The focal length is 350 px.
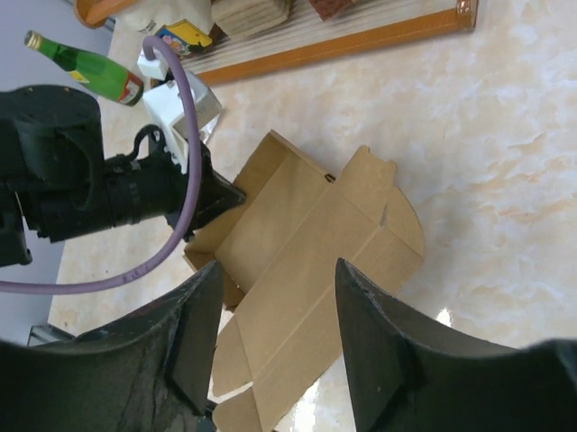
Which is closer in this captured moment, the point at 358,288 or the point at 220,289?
the point at 358,288

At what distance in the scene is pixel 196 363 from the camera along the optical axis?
0.102 metres

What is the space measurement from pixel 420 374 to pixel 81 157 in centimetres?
26.3

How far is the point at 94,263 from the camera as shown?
0.662 metres

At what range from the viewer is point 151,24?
501 millimetres

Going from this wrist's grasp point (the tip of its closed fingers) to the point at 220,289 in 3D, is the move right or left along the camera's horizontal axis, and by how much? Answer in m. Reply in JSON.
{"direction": "left", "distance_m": 0.023}

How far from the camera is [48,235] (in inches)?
10.73

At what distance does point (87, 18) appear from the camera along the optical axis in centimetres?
49.5

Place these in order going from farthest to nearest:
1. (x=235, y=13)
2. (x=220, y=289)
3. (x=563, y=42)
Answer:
1. (x=235, y=13)
2. (x=563, y=42)
3. (x=220, y=289)

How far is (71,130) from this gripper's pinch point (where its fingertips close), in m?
0.177

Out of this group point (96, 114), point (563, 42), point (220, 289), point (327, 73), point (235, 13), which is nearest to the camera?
point (220, 289)

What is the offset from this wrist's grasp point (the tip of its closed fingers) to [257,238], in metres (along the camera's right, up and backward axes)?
(-0.034, -0.003, -0.281)

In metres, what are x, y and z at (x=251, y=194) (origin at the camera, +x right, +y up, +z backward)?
(-0.046, 0.030, -0.437)

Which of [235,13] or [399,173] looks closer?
[399,173]

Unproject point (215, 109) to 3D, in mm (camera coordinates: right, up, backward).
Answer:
(-60, 92, -294)

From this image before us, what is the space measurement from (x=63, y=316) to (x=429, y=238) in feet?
2.310

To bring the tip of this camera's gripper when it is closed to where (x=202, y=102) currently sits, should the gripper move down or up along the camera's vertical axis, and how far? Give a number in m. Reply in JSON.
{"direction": "up", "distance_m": 0.113}

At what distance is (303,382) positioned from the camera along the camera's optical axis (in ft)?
0.877

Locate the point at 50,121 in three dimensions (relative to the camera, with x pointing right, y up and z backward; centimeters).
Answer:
(-15.1, 6.2, -22.2)

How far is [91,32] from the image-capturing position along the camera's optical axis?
824 mm

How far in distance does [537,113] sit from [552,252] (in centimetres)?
11.9

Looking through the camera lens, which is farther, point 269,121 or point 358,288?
point 269,121

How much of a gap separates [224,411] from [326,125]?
316 mm

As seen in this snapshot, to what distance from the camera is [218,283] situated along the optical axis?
13.7cm

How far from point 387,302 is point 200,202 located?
0.292 metres

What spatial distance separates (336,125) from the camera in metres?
0.412

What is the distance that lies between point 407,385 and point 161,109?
0.266m
